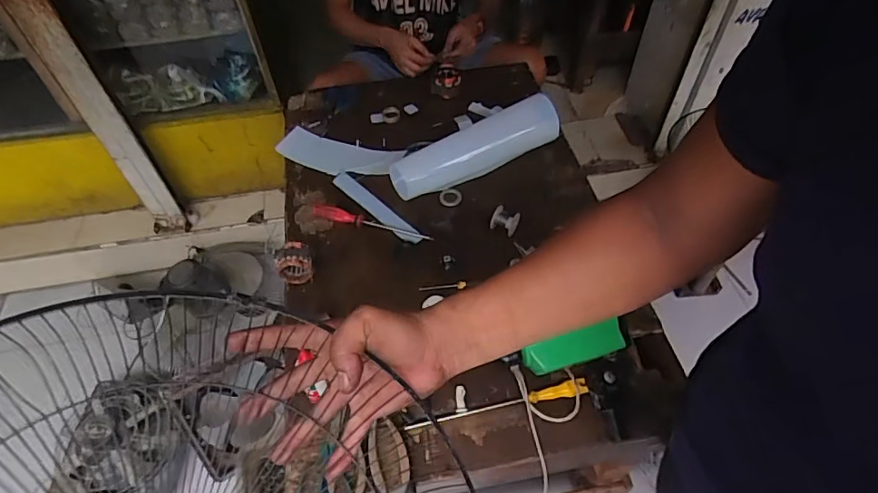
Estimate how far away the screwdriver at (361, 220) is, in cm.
102.1
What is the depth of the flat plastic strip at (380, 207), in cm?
105.9
